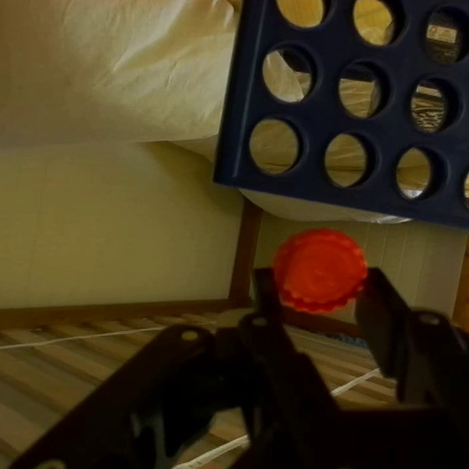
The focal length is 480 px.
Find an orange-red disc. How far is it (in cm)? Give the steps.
Pixel: (320, 267)
Endpoints: (273, 275), (367, 266)
Size in the image = sqrt((367 - 273)^2 + (275 - 266)^2) = 94 px
True size: about 3.1 cm
Distance from the camera = focal length * true size / size in the image = 480 * 3.1 / 94 = 15.8 cm
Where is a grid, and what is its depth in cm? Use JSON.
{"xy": [391, 133], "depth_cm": 21.7}
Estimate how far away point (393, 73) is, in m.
0.212
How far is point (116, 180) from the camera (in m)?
1.663
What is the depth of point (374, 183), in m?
0.220
